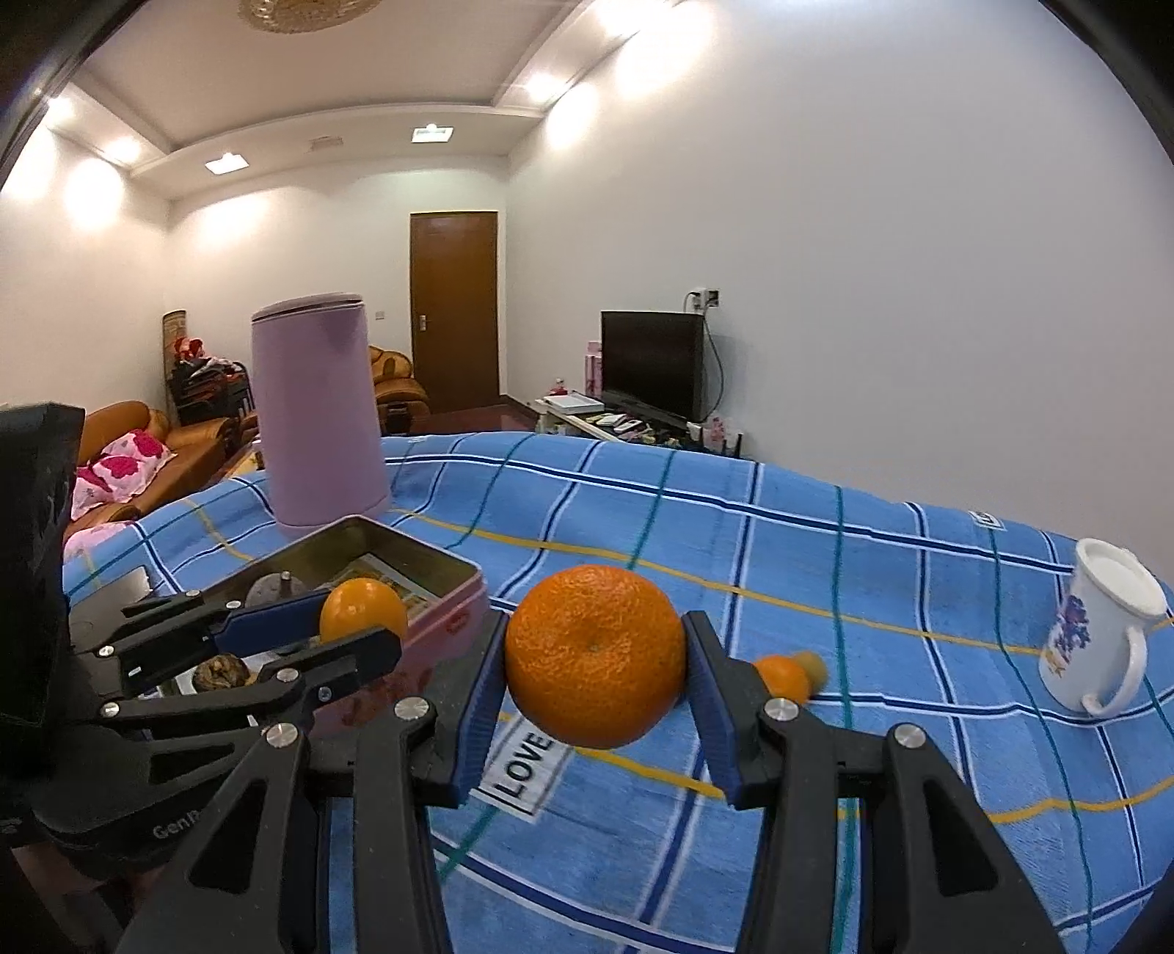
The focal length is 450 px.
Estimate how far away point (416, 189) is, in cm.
330.2
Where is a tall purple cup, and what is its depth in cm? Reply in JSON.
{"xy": [312, 365], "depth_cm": 33.2}
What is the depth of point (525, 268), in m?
3.497
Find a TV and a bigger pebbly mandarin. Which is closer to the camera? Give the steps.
TV: pixel (654, 352), depth ≈ 190.4 cm
Bigger pebbly mandarin: pixel (596, 637), depth ≈ 9.9 cm
Compare the depths: 9.9 < 190.4
Closer: bigger pebbly mandarin
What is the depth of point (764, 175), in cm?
125.9
